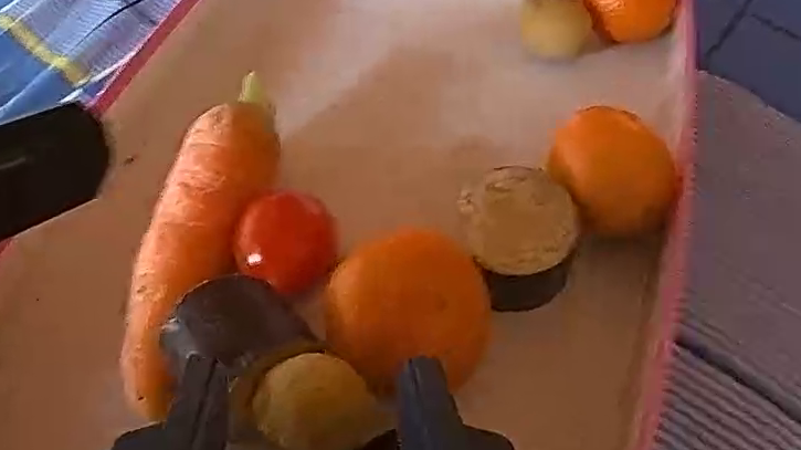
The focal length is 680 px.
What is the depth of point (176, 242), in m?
0.187
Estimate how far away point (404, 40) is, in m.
0.260
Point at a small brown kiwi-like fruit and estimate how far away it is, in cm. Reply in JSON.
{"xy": [556, 21], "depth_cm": 22.2}
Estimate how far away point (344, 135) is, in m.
0.234
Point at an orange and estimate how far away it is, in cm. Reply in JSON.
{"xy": [409, 296], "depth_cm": 14.9}
